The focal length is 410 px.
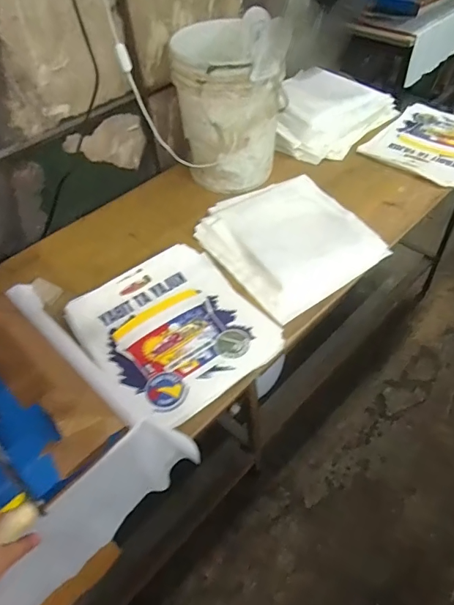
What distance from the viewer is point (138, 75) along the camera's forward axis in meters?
1.162

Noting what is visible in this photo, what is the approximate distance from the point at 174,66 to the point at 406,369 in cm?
139.4

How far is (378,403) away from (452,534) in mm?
478

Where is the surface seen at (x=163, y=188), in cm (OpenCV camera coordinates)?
(-19.6, -35.2, 126.9)

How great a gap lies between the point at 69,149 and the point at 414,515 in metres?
1.519

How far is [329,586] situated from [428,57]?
224.2 centimetres

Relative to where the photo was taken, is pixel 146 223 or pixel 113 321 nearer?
pixel 113 321

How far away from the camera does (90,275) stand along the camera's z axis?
107.5 centimetres

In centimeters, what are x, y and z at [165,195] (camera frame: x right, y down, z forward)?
(-18.6, -32.7, 125.0)

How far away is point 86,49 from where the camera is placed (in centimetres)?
101.9

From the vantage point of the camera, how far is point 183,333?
0.898m

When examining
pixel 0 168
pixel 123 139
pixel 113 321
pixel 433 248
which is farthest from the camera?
pixel 433 248

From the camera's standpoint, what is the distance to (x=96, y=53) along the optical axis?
1.040 meters

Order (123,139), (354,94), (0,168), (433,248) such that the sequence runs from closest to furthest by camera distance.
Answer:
1. (0,168)
2. (123,139)
3. (354,94)
4. (433,248)

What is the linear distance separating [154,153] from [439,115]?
3.292 ft

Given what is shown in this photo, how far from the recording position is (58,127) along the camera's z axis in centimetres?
109.1

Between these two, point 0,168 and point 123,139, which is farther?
point 123,139

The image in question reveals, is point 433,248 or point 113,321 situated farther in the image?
point 433,248

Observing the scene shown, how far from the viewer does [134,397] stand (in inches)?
31.87

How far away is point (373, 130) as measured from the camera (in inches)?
55.16

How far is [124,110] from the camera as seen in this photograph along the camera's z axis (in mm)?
1210

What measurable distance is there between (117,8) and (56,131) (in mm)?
341

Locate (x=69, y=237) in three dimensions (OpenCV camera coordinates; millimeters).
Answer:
(-438, -181, 1144)
